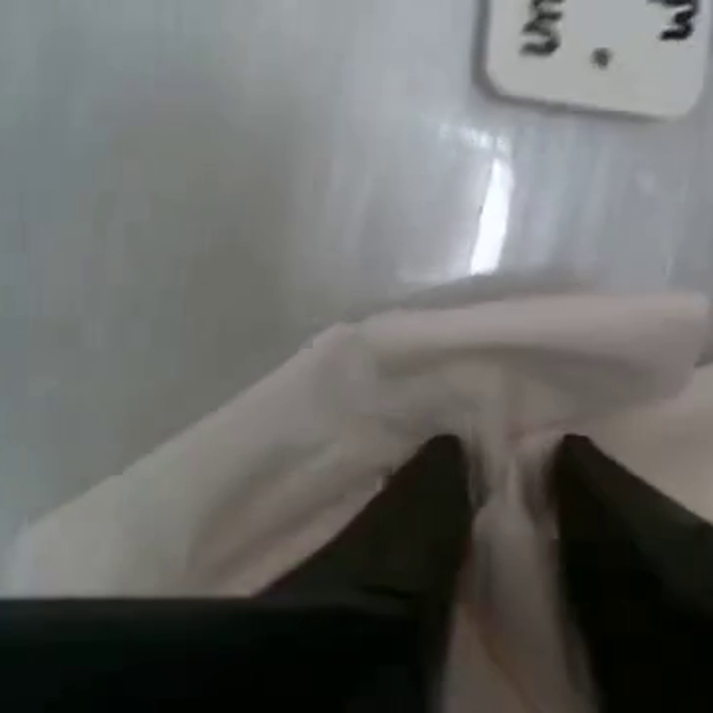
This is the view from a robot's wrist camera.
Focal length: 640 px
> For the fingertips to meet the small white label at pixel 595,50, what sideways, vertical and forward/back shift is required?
Move 1.4 centimetres to the right, 6.6 centimetres up and 1.5 centimetres forward.
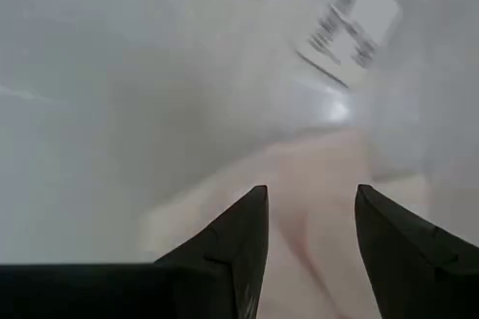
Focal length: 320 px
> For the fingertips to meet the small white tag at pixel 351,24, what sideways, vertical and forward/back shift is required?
Move 2.5 centimetres to the right, 5.8 centimetres up and 7.2 centimetres forward.
